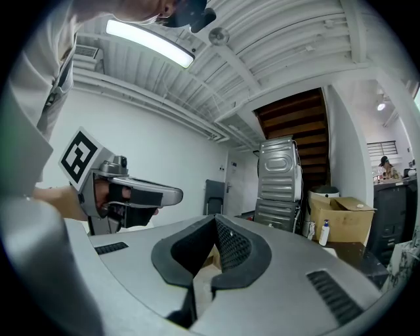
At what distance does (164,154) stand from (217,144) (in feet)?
4.825

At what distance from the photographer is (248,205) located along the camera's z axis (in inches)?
138.63

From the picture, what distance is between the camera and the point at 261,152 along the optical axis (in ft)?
4.334

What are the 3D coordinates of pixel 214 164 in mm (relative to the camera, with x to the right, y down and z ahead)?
(33, -68, 2630)

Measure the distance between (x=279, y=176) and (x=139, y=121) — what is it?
8.073 feet

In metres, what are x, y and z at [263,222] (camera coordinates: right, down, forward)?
(0.637, 0.690, 1.085)

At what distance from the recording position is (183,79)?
1.295 metres

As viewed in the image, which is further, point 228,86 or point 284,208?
point 228,86

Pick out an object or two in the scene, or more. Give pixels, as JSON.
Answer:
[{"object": "bottle", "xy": [324, 232]}]

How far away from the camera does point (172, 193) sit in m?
0.132

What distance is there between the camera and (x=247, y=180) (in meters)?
3.594

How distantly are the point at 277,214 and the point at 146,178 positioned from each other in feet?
6.789

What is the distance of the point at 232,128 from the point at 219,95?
0.858m

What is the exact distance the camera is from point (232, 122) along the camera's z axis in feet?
7.542

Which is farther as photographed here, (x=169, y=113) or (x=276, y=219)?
(x=169, y=113)

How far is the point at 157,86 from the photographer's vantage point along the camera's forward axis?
4.608 ft

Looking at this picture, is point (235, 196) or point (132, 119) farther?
point (235, 196)

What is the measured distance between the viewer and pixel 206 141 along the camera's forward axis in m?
2.518
